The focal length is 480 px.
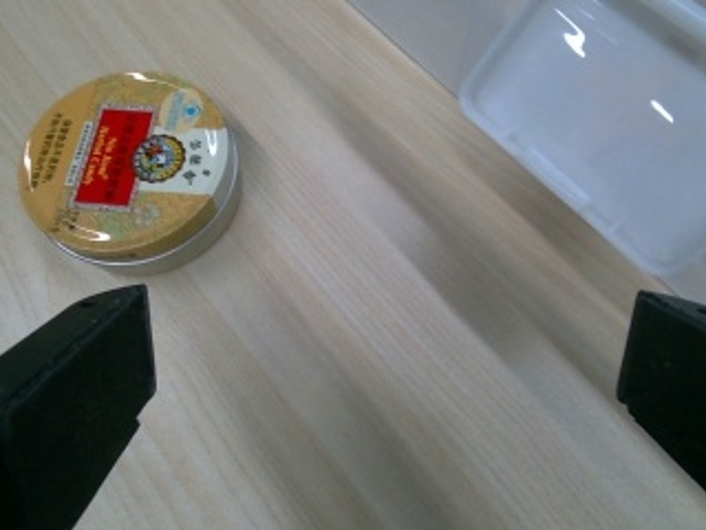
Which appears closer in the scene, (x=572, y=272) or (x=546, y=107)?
(x=546, y=107)

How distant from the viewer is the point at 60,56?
0.20m

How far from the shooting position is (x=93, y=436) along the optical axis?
6.8cm

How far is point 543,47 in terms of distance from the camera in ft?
0.40

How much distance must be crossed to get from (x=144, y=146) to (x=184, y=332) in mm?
63

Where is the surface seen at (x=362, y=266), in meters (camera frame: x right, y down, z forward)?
(0.003, 0.000, 0.167)

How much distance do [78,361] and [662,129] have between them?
0.12 metres

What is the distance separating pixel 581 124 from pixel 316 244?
9.0 centimetres

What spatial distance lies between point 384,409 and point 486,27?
0.537 ft

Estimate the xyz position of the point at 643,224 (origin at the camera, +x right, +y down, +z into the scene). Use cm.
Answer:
(6.8, -1.0, 11.5)

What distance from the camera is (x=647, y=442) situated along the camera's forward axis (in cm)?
14.9

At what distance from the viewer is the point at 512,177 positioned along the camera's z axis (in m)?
0.18

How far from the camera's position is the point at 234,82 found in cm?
19.4

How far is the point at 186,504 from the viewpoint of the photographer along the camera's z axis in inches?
5.51

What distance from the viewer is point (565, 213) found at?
176 millimetres

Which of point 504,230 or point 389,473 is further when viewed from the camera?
point 504,230
